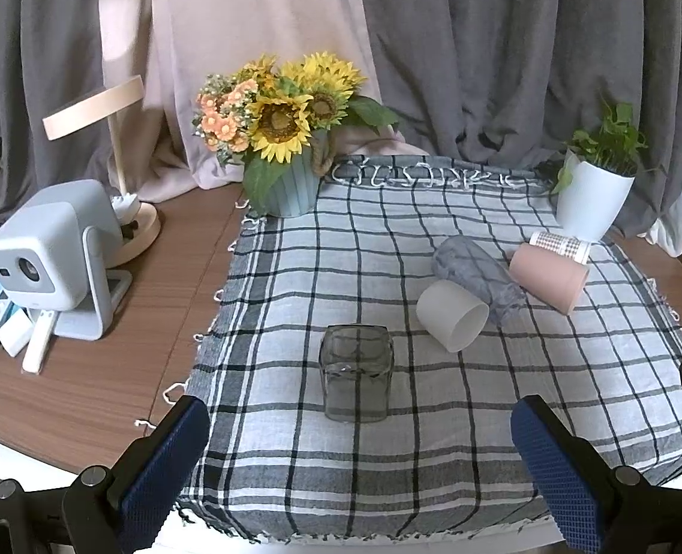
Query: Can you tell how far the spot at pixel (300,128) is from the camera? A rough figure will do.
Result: The spot at pixel (300,128) sits about 44 cm away.
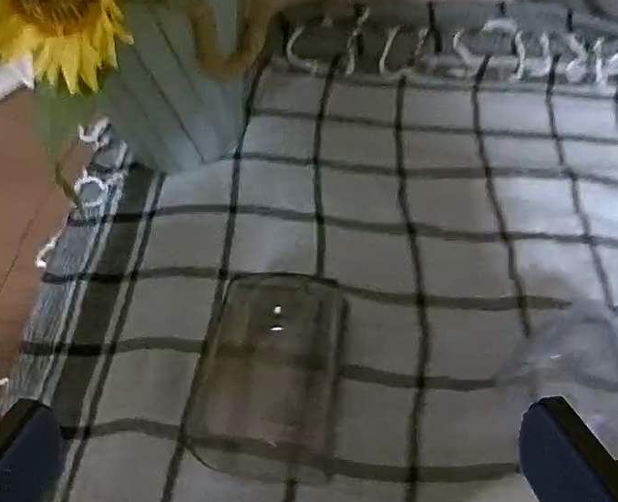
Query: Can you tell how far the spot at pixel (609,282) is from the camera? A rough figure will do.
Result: The spot at pixel (609,282) sits about 31 cm away.
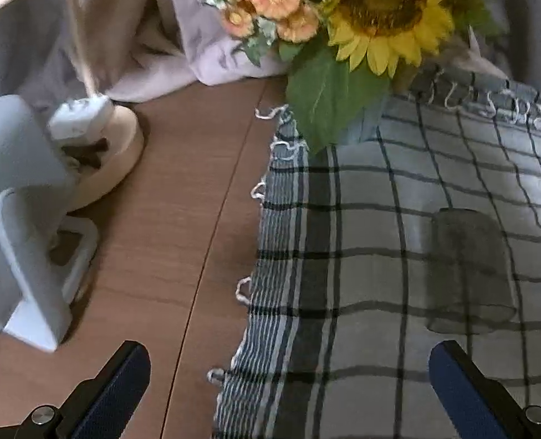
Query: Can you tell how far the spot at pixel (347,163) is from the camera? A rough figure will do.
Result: The spot at pixel (347,163) sits about 36 cm away.
